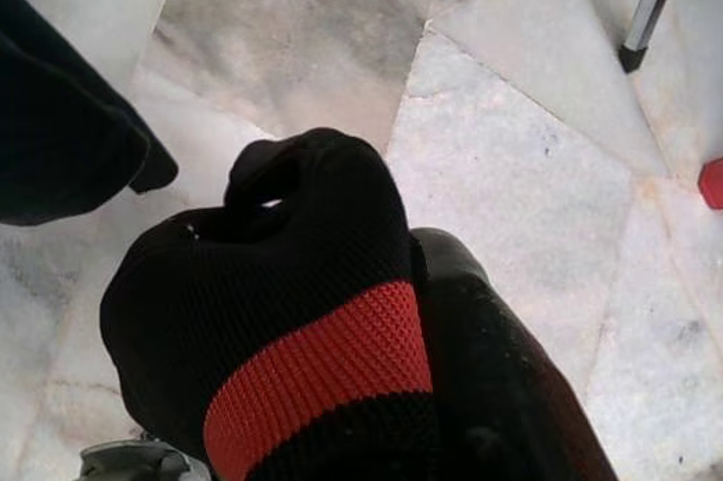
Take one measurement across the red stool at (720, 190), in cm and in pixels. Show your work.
Actual size ≈ 6.0 cm
Endpoints: (720, 159), (720, 208)
Size in the image = 208 − 159 = 49 px
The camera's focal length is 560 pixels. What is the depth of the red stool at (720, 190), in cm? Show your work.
Distance from the camera = focal length × actual size ÷ size in the image = 560 × 6.0 ÷ 49 = 68.6 cm
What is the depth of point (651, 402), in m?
0.665
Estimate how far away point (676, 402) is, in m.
0.670
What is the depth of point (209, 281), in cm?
6.8
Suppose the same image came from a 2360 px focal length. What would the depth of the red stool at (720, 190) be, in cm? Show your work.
Distance from the camera = focal length × actual size ÷ size in the image = 2360 × 6.0 ÷ 49 = 289.0 cm
